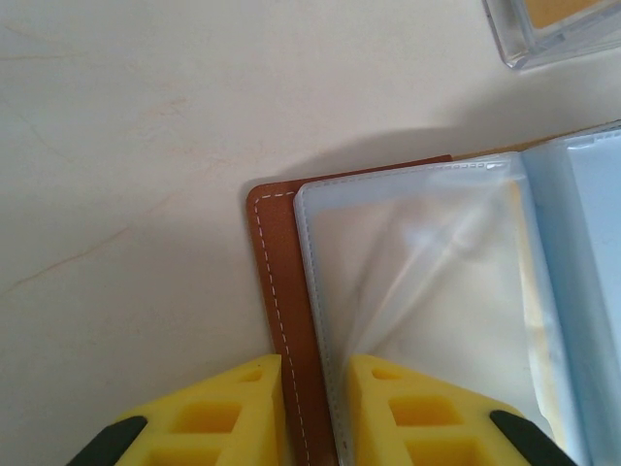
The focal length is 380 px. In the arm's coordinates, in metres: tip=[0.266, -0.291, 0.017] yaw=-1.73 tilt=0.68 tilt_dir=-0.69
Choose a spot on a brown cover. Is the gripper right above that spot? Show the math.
Brown cover: pixel (270, 214)
Spot straight below the gripper: (317, 374)
Offset right in the image ≈ -0.012 m
Offset up in the image ≈ 0.040 m
Image right, in the arm's axes = (cos(yaw), sin(yaw)) = (cos(-1.73), sin(-1.73)) = (-0.159, -0.987)
Image up, in the arm's axes = (-sin(yaw), cos(yaw)) = (0.987, -0.159)
Move = offset right * image right + offset up * image up = -0.012 * (-0.159, -0.987) + 0.040 * (0.987, -0.159) = (0.041, 0.005) m
Target = tip + move = (0.266, -0.291) + (0.041, 0.005) = (0.307, -0.286) m
Length of the move = sqrt(0.041^2 + 0.005^2) = 0.041 m
Lined up (within 0.02 m)? 0.041 >= 0.02, so no
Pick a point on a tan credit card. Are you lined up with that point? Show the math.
Tan credit card: pixel (557, 14)
Spot straight below the gripper: (317, 374)
Offset right in the image ≈ 0.084 m
Offset up in the image ≈ 0.111 m
Image right, in the arm's axes = (cos(yaw), sin(yaw)) = (cos(-1.73), sin(-1.73)) = (-0.159, -0.987)
Image up, in the arm's axes = (-sin(yaw), cos(yaw)) = (0.987, -0.159)
Move = offset right * image right + offset up * image up = 0.084 * (-0.159, -0.987) + 0.111 * (0.987, -0.159) = (0.096, -0.101) m
Target = tip + move = (0.266, -0.291) + (0.096, -0.101) = (0.362, -0.392) m
Length of the move = sqrt(0.096^2 + (-0.101)^2) = 0.139 m
Lined up (within 0.02 m)? 0.139 >= 0.02, so no
